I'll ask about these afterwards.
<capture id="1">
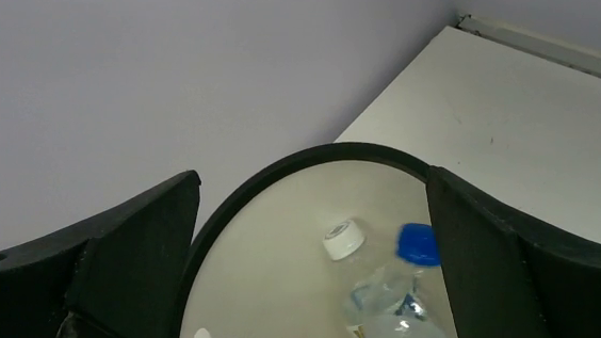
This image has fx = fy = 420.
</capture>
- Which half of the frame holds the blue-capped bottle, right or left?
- right
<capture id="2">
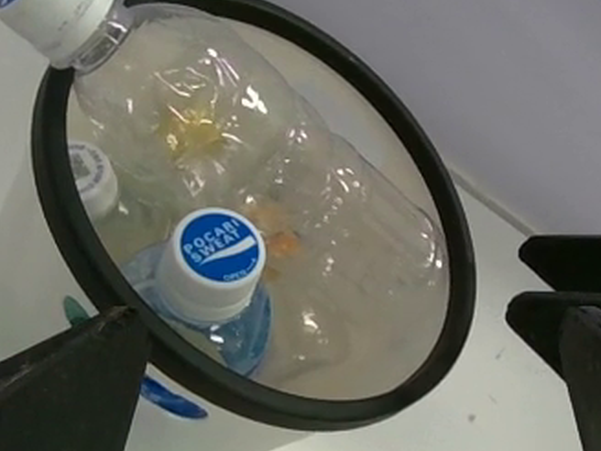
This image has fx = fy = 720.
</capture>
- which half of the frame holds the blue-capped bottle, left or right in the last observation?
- left
